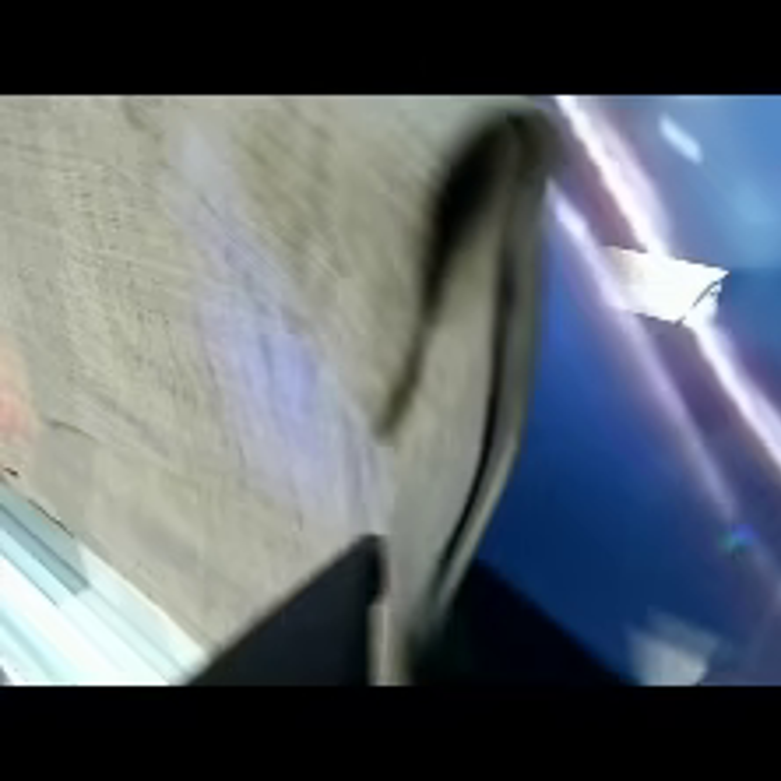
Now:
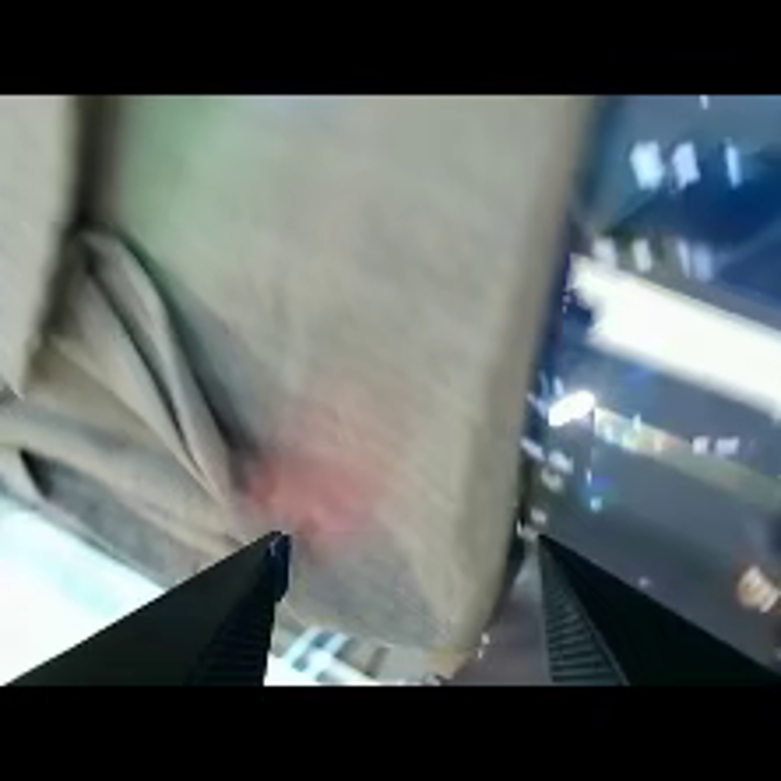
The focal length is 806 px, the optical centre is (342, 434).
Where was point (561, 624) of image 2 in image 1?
on the gripper
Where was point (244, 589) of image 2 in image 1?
on the gripper
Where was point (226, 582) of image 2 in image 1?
on the gripper
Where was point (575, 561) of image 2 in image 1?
on the gripper
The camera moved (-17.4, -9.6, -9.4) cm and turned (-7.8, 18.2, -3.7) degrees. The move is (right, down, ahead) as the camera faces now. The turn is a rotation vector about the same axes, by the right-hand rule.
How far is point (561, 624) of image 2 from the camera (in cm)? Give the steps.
In image 1: it moves with the camera, so can't triangulate
Depth ≈ 14.6 cm
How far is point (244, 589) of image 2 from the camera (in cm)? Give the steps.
In image 1: it moves with the camera, so can't triangulate
Depth ≈ 13.7 cm
